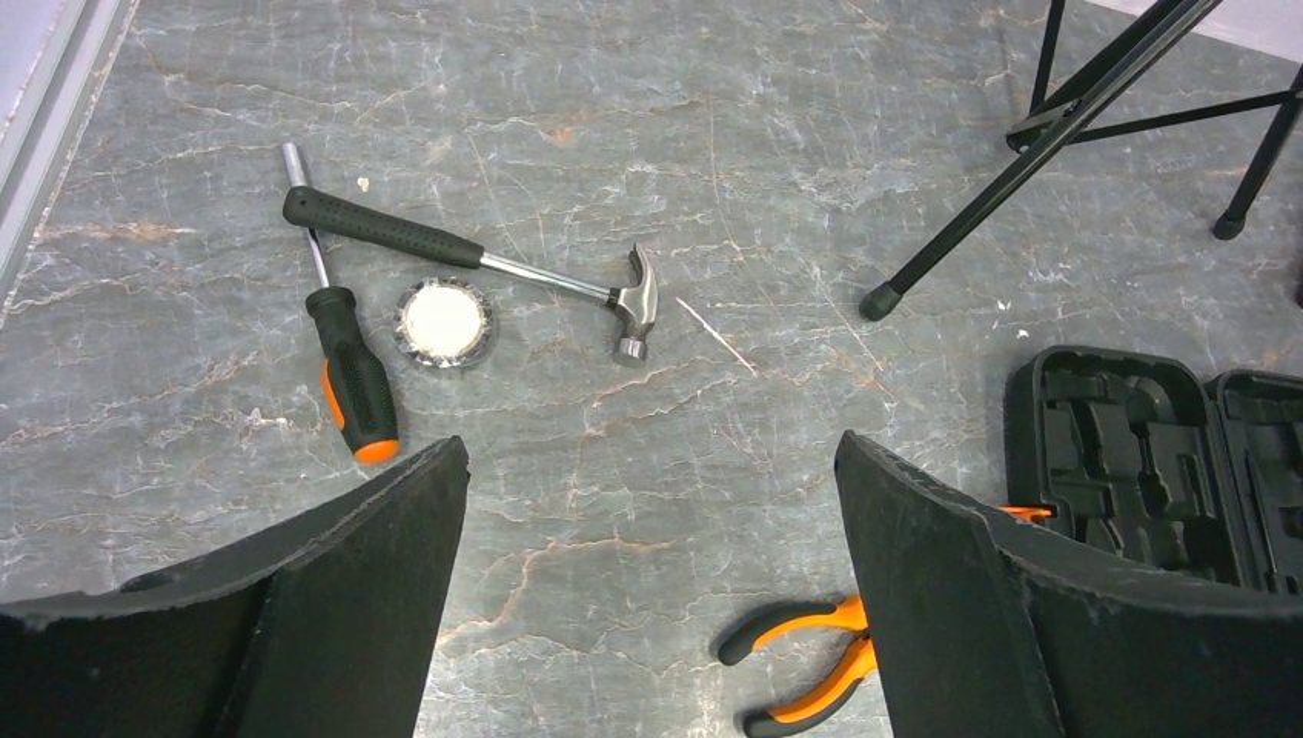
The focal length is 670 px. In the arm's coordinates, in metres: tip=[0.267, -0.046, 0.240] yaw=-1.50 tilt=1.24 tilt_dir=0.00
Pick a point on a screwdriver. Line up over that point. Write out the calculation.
Screwdriver: at (355, 383)
Going straight down, the gripper lands at: (565, 550)
Offset right in the image: about -0.111 m
Offset up in the image: about 0.075 m
Image right, in the arm's axes = (cos(yaw), sin(yaw)) = (cos(-1.50), sin(-1.50)) = (0.071, -0.997)
Image up, in the arm's axes = (-sin(yaw), cos(yaw)) = (0.997, 0.071)
Move = offset right * image right + offset up * image up = -0.111 * (0.071, -0.997) + 0.075 * (0.997, 0.071) = (0.067, 0.116) m
New position = tip + move = (0.267, -0.046) + (0.067, 0.116) = (0.334, 0.070) m
Length of the move = sqrt(0.067^2 + 0.116^2) = 0.134 m
Lined up to begin with (within 0.02 m)? 0.134 >= 0.02, so no
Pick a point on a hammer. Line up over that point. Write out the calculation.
Hammer: at (318, 211)
Going straight down, the gripper lands at: (565, 550)
Offset right in the image: about -0.144 m
Offset up in the image: about 0.173 m
Image right, in the arm's axes = (cos(yaw), sin(yaw)) = (cos(-1.50), sin(-1.50)) = (0.071, -0.997)
Image up, in the arm's axes = (-sin(yaw), cos(yaw)) = (0.997, 0.071)
Move = offset right * image right + offset up * image up = -0.144 * (0.071, -0.997) + 0.173 * (0.997, 0.071) = (0.162, 0.156) m
New position = tip + move = (0.267, -0.046) + (0.162, 0.156) = (0.429, 0.110) m
Length of the move = sqrt(0.162^2 + 0.156^2) = 0.225 m
Lined up to begin with (within 0.02 m)? 0.225 >= 0.02, so no
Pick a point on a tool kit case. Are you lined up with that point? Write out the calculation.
Tool kit case: at (1156, 454)
Going straight down, the gripper lands at: (565, 550)
Offset right in the image: about 0.380 m
Offset up in the image: about 0.064 m
Image right, in the arm's axes = (cos(yaw), sin(yaw)) = (cos(-1.50), sin(-1.50)) = (0.071, -0.997)
Image up, in the arm's axes = (-sin(yaw), cos(yaw)) = (0.997, 0.071)
Move = offset right * image right + offset up * image up = 0.380 * (0.071, -0.997) + 0.064 * (0.997, 0.071) = (0.091, -0.374) m
New position = tip + move = (0.267, -0.046) + (0.091, -0.374) = (0.358, -0.420) m
Length of the move = sqrt(0.091^2 + (-0.374)^2) = 0.385 m
Lined up (within 0.02 m)? 0.385 >= 0.02, so no
